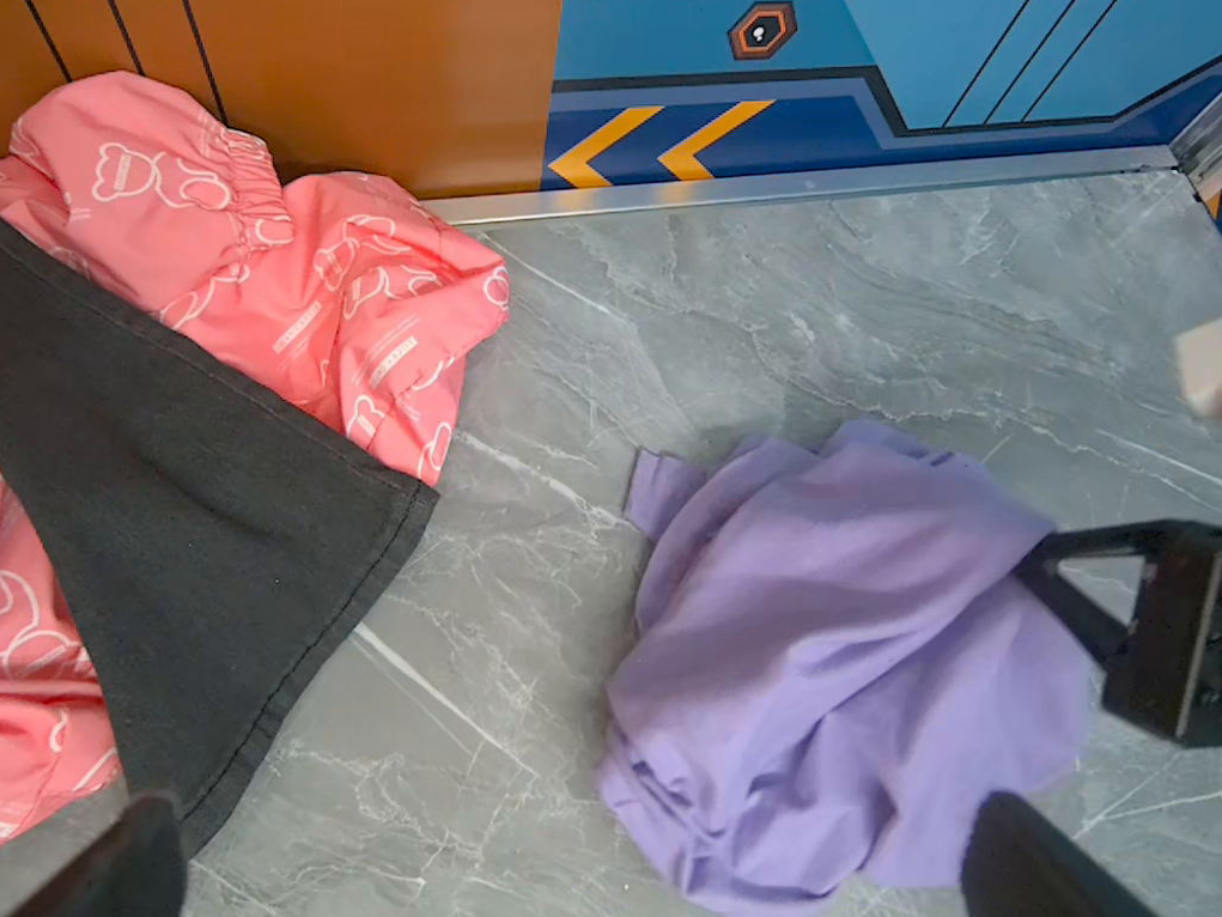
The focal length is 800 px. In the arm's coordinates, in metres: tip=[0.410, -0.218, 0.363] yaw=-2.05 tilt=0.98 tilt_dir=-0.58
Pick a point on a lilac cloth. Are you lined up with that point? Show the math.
Lilac cloth: at (853, 682)
Where the gripper would land if lowered vertically: (478, 859)
Gap right in the picture ≈ 0.159 m
Gap up in the picture ≈ 0.062 m
Picture right, in the arm's axes = (cos(yaw), sin(yaw)) = (cos(-2.05), sin(-2.05)) = (-0.461, -0.887)
Picture up, in the arm's axes = (-sin(yaw), cos(yaw)) = (0.887, -0.461)
Move = gap right × picture right + gap up × picture up = 0.159 × (-0.461, -0.887) + 0.062 × (0.887, -0.461) = (-0.018, -0.170) m
Target = tip + move = (0.410, -0.218) + (-0.018, -0.170) = (0.392, -0.388) m
Distance to move = √((-0.018)² + (-0.170)²) = 0.171 m
Lined up (within 0.02 m)? 0.171 ≥ 0.02, so no
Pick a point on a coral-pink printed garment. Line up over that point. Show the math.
Coral-pink printed garment: at (311, 279)
Where the gripper would land if lowered vertically: (478, 859)
Gap right in the picture ≈ -0.113 m
Gap up in the picture ≈ 0.275 m
Picture right, in the arm's axes = (cos(yaw), sin(yaw)) = (cos(-2.05), sin(-2.05)) = (-0.461, -0.887)
Picture up, in the arm's axes = (-sin(yaw), cos(yaw)) = (0.887, -0.461)
Move = gap right × picture right + gap up × picture up = -0.113 × (-0.461, -0.887) + 0.275 × (0.887, -0.461) = (0.296, -0.027) m
Target = tip + move = (0.410, -0.218) + (0.296, -0.027) = (0.706, -0.245) m
Distance to move = √(0.296² + (-0.027)²) = 0.297 m
Lined up already (within 0.02 m)? 0.297 ≥ 0.02, so no
